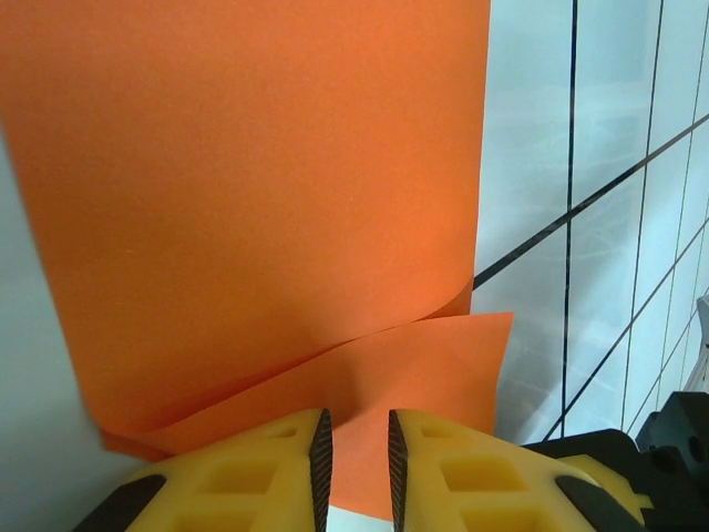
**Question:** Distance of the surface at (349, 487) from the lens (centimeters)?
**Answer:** It's 10.4 cm away.

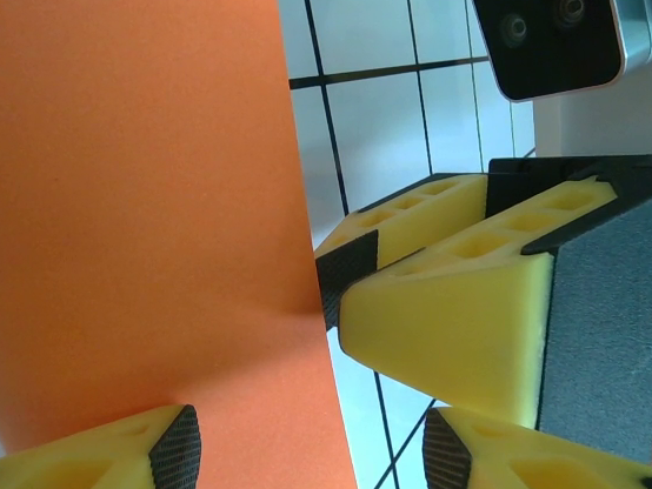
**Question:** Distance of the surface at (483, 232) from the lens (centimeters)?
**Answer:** It's 9.8 cm away.

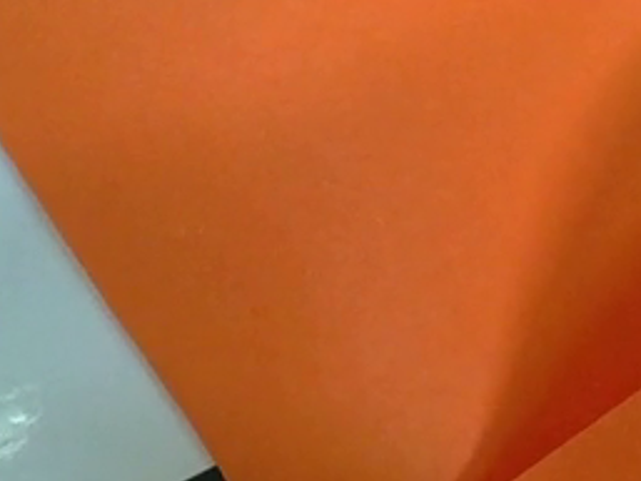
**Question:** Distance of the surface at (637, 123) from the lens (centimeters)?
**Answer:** It's 9.9 cm away.

